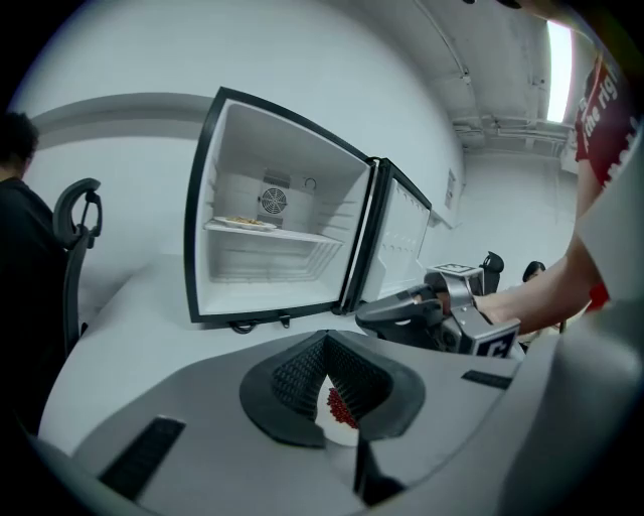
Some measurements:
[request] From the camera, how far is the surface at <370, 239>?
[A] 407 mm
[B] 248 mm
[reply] A
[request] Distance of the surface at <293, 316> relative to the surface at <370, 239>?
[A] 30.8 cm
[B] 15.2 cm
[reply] A
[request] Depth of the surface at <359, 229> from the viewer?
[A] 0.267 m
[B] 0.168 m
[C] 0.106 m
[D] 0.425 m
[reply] D
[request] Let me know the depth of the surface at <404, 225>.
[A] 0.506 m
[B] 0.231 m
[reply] A
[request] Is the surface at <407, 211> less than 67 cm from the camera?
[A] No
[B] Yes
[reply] B
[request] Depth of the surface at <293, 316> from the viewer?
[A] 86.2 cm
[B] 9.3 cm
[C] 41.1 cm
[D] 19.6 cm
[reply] C
